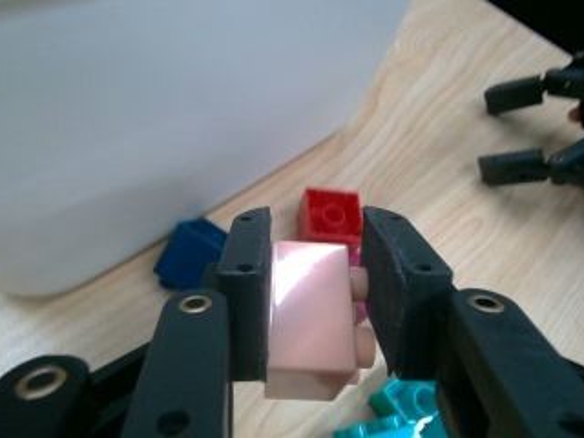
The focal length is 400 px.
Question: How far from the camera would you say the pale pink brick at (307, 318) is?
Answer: Roughly 9.0 centimetres

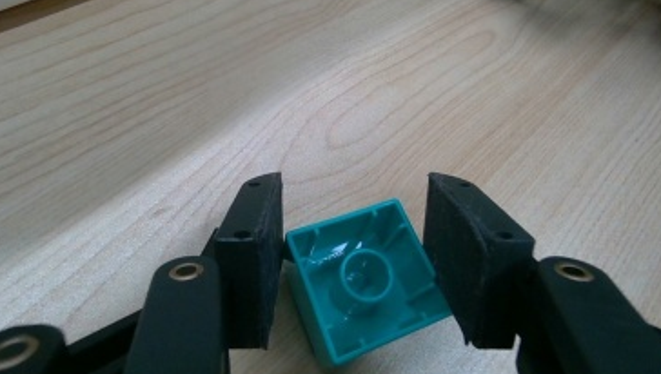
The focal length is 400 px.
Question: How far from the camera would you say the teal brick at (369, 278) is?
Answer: Roughly 8.9 centimetres

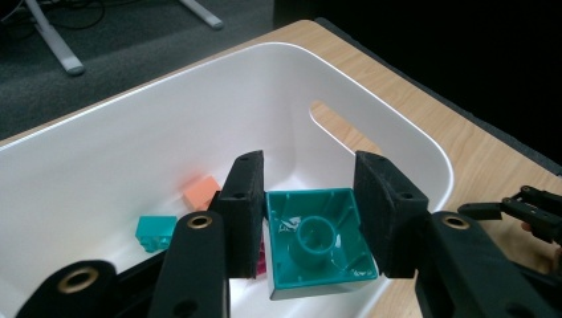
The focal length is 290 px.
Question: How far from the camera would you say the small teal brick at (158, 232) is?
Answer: Roughly 24.5 centimetres

